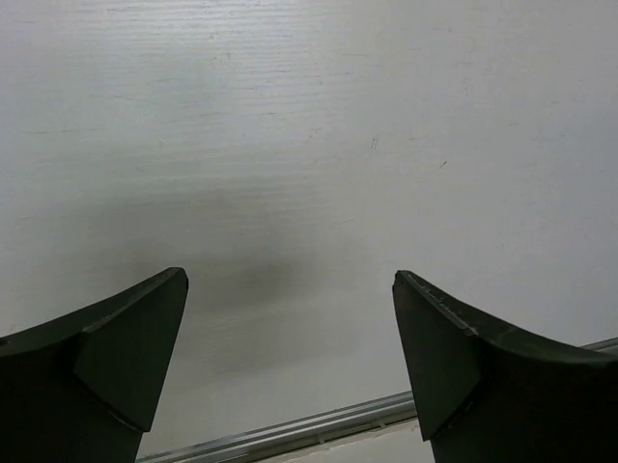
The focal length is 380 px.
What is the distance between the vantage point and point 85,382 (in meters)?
0.083

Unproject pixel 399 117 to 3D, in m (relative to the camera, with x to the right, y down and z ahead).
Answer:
(0.058, -0.070, 0.224)

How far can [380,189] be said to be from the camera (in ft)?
0.780

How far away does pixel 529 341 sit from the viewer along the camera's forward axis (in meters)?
0.077

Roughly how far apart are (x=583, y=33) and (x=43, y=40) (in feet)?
0.999

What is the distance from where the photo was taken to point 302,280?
0.806 ft

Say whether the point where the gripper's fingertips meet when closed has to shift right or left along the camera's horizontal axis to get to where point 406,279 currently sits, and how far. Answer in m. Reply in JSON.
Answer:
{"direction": "right", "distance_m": 0.042}

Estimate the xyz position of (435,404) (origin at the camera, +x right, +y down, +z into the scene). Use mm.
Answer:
(37, 47, 104)

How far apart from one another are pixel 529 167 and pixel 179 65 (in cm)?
23.6

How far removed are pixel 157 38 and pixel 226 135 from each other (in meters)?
0.055

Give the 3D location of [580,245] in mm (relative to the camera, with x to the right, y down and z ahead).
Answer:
(226, 8, 304)

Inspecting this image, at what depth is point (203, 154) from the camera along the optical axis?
0.663ft

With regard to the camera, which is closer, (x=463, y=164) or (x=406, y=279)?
(x=406, y=279)

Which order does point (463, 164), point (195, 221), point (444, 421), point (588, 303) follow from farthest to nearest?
point (588, 303) > point (463, 164) > point (195, 221) > point (444, 421)

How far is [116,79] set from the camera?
17.9 centimetres

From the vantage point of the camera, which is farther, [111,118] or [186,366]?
[186,366]

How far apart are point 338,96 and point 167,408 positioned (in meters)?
0.227

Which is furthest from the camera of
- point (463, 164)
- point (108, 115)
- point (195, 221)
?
point (463, 164)

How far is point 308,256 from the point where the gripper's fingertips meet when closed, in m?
0.092

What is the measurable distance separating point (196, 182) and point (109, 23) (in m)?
0.082

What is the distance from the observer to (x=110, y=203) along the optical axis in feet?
0.650

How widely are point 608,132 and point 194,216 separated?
0.295 m

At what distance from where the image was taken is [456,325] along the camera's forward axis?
89 millimetres

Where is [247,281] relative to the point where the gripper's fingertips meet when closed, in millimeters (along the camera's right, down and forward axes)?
(-28, 12, 86)

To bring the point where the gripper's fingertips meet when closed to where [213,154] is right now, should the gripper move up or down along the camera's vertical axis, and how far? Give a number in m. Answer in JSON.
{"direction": "up", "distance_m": 0.060}

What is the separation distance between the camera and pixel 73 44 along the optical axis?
17.0 cm

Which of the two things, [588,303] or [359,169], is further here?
[588,303]
